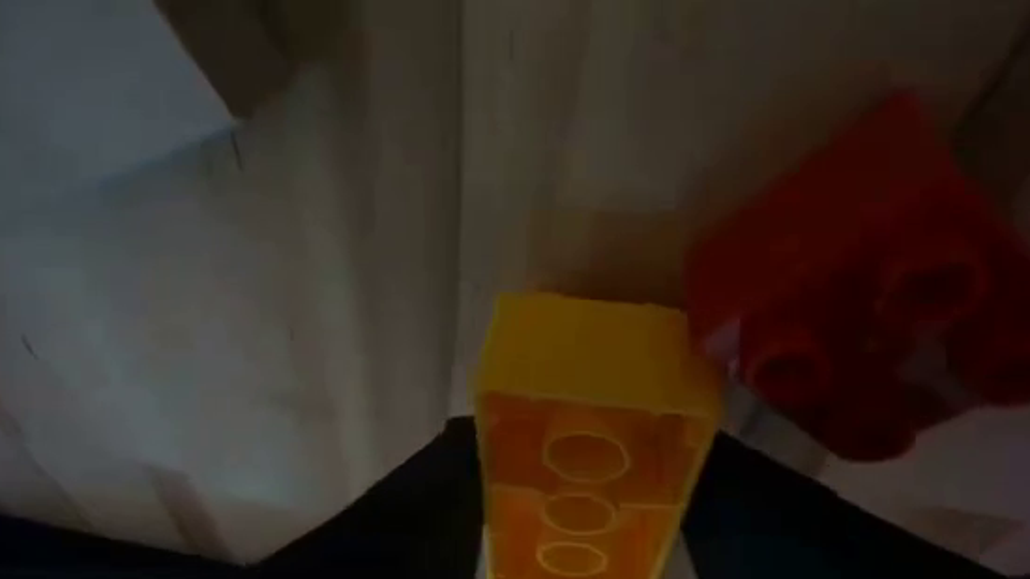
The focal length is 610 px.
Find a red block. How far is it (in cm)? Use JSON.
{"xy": [881, 310], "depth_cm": 6.1}
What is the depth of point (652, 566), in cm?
10.0
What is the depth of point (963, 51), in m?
0.063
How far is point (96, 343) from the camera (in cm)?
12.3
